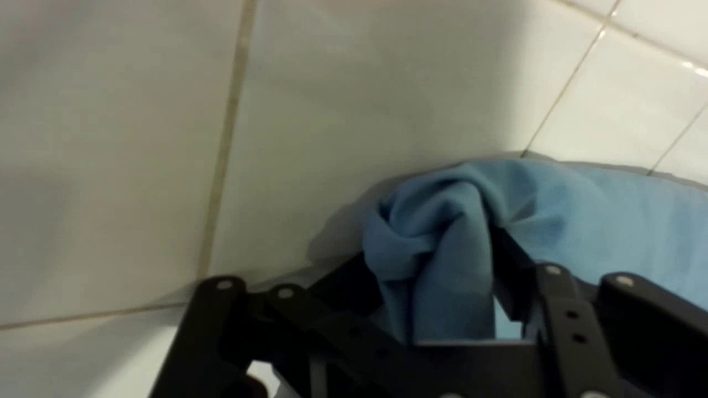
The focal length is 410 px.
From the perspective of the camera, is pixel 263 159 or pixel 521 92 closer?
pixel 263 159

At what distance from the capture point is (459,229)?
130 mm

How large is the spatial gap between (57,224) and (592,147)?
0.621 feet

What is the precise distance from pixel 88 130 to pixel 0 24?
2.3 cm

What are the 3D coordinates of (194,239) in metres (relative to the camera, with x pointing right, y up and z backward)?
(-0.045, -0.011, -0.114)

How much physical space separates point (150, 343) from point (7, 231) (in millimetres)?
58

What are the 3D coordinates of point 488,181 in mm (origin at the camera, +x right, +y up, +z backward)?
(47, 7, -143)

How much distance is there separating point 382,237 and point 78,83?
8.7 cm

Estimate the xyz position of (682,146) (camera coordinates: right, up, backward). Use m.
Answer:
(0.169, 0.028, -0.210)

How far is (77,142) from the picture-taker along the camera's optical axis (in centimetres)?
8.5

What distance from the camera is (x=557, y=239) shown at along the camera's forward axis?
16.2cm

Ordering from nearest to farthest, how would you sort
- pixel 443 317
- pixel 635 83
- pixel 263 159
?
pixel 263 159
pixel 443 317
pixel 635 83

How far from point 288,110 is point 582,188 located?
0.125 meters

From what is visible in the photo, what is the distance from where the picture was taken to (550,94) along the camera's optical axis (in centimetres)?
14.1

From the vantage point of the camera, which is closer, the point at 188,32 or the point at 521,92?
the point at 188,32

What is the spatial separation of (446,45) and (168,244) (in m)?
0.093

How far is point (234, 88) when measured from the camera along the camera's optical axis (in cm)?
9.3

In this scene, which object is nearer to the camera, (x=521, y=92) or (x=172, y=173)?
(x=172, y=173)

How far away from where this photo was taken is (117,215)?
0.100 m

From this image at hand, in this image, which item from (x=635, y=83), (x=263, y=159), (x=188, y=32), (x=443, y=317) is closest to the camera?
(x=188, y=32)

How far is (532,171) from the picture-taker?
15.0cm

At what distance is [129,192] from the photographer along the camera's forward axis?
9.7 centimetres

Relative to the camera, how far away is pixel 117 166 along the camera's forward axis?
0.303 ft
